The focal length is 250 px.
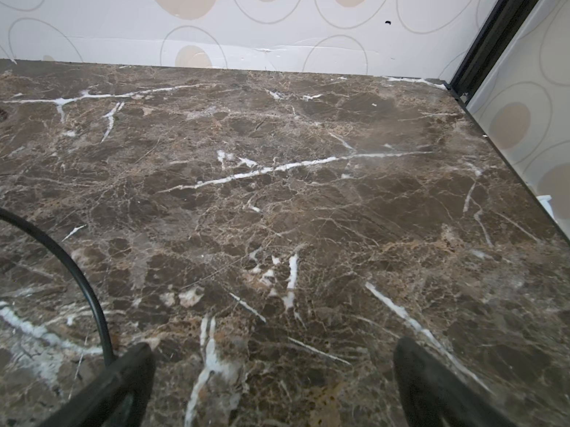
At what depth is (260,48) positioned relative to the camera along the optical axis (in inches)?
14.68

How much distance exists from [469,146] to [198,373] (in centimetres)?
33.2

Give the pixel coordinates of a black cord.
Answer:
[71, 265]

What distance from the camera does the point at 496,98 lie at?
0.368m

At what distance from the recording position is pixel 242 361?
145mm

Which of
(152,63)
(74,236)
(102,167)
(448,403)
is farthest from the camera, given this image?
(152,63)

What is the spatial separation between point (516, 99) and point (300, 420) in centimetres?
43.6

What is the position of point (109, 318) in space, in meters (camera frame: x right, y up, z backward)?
(-0.113, -0.063, -0.151)

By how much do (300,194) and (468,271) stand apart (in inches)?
5.54

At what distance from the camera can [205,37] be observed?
1.179 feet

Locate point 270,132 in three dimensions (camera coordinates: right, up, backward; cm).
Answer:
(-1.7, 8.5, -27.4)

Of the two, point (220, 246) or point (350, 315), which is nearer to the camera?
point (350, 315)

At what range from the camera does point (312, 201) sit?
221 millimetres

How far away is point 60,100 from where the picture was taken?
279mm

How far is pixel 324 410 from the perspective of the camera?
13.6cm

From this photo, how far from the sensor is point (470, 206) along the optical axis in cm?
23.3

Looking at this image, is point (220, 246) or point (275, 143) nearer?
point (220, 246)

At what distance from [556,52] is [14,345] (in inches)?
21.84
